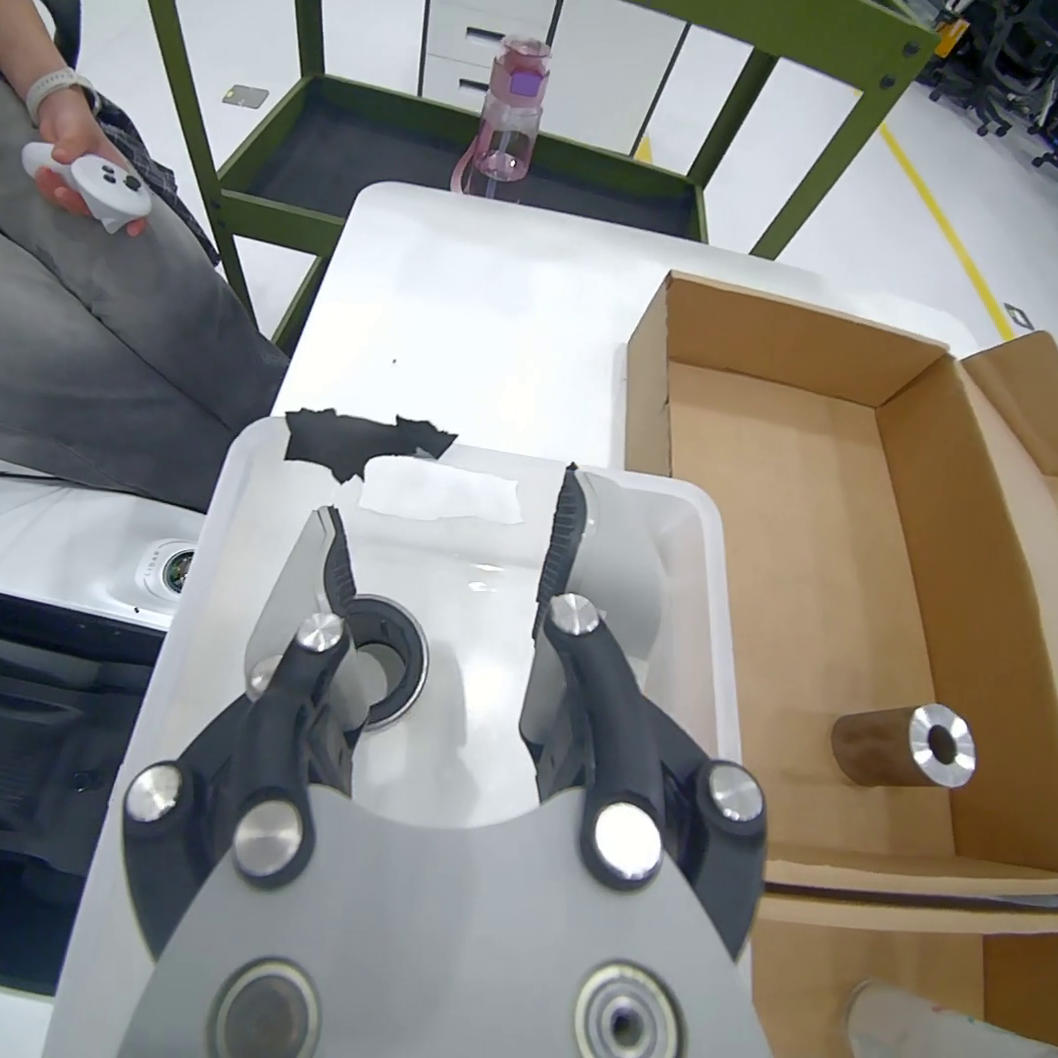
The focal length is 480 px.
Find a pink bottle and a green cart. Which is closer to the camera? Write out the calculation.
Pink bottle: at (502, 131), depth ≈ 59.3 cm
Green cart: at (393, 144), depth ≈ 75.5 cm
Comparison: 59.3 < 75.5
Closer: pink bottle
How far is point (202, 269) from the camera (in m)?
0.556
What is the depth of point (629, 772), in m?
0.065
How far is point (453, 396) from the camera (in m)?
0.335
